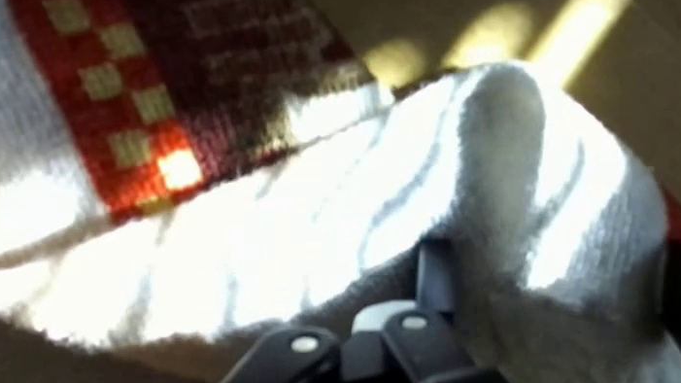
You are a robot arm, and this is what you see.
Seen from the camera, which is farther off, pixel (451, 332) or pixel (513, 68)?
Pixel (513, 68)

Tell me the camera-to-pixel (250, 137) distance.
5.9 inches

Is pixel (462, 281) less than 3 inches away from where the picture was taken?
No

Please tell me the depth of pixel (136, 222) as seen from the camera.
5.9 inches

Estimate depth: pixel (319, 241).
6.0 inches

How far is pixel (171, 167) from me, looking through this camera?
5.8 inches

